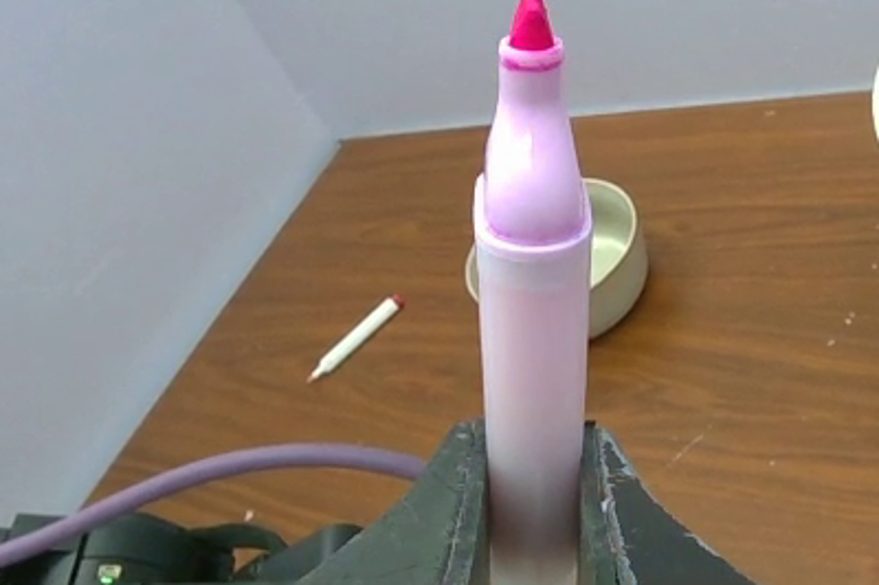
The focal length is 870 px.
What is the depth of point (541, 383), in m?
0.113
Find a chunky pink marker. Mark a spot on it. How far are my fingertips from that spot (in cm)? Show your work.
Where the fingertips would meet: pixel (536, 445), depth ≈ 14.9 cm
Chunky pink marker: pixel (535, 306), depth ≈ 10.5 cm
Ahead = object depth - fingertip depth = 10.5 - 14.9 = -4.4 cm
Right of the fingertips ≈ 0.0 cm
Down from the fingertips ≈ -2.2 cm
Distance = sqrt(ahead^2 + right^2 + down^2) = sqrt((-4.4)^2 + 0.0^2 + (-2.2)^2) = 4.9 cm
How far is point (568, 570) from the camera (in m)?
0.139
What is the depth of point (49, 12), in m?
0.796
